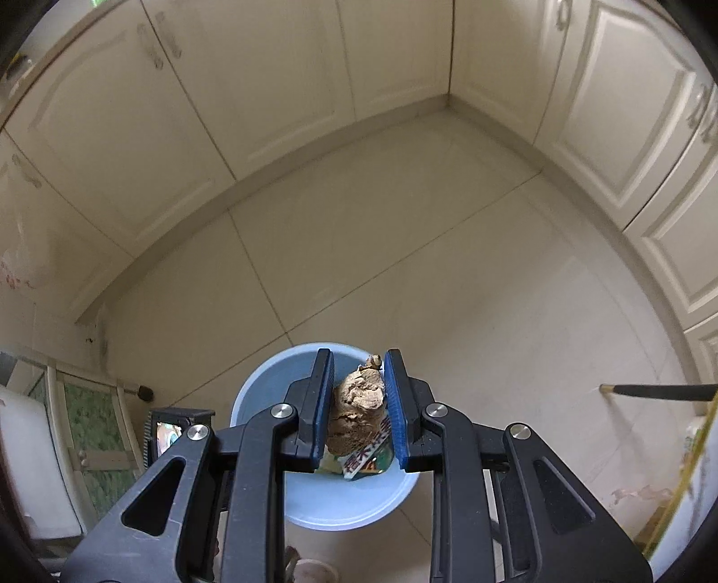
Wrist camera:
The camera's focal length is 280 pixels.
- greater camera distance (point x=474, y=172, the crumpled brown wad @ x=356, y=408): point x=474, y=172
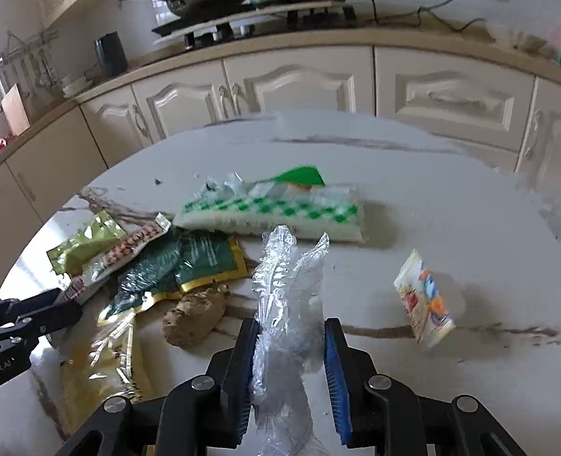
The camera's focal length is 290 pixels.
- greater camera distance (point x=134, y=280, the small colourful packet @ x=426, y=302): point x=134, y=280
